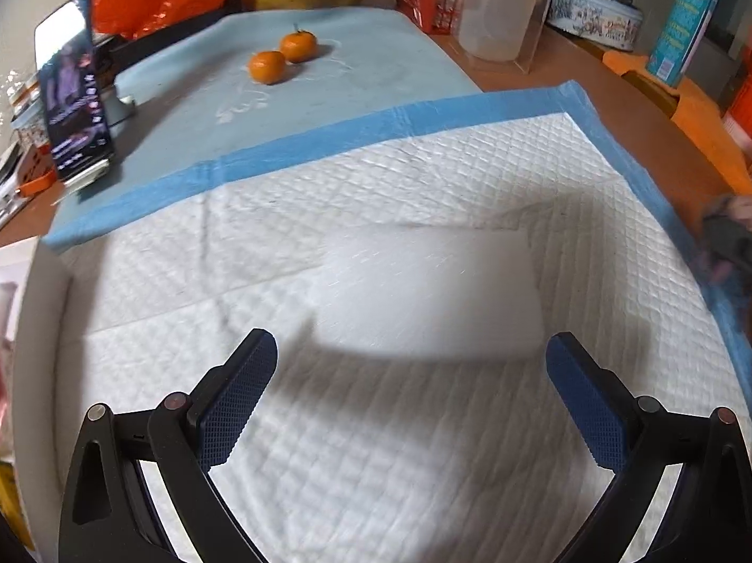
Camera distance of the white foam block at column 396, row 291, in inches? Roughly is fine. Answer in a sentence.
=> The depth of the white foam block at column 396, row 291 is 6 inches.
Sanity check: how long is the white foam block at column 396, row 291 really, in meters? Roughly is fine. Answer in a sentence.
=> Tip to tip, the white foam block at column 396, row 291 measures about 0.10 meters.
